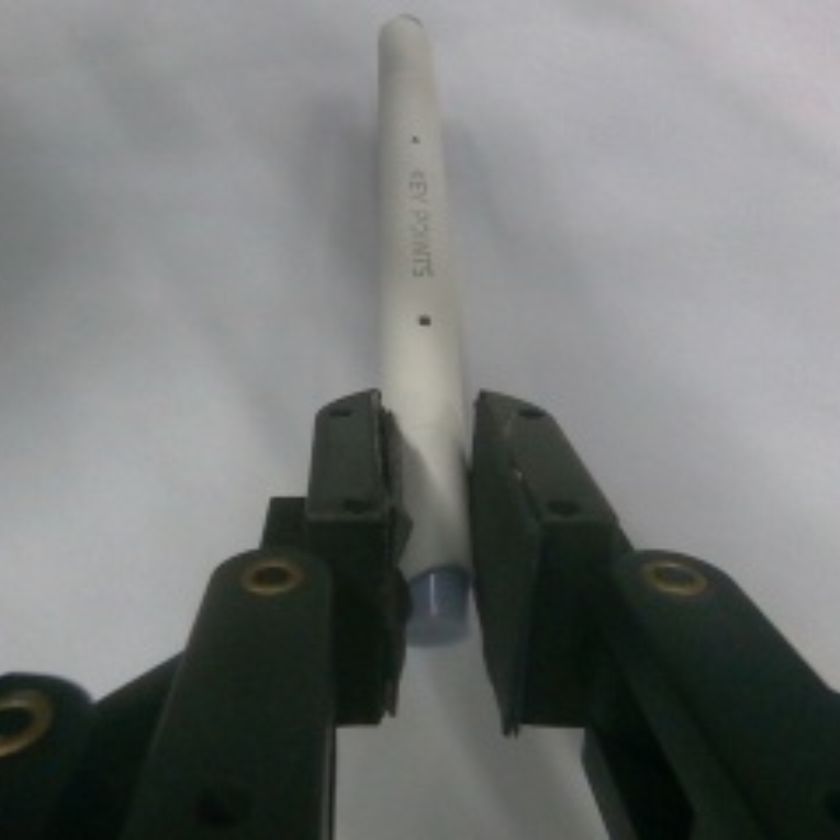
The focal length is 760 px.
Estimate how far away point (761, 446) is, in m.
0.155
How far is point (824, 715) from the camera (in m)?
0.053
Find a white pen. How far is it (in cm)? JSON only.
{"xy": [421, 390], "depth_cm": 9.8}
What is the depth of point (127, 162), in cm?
19.5
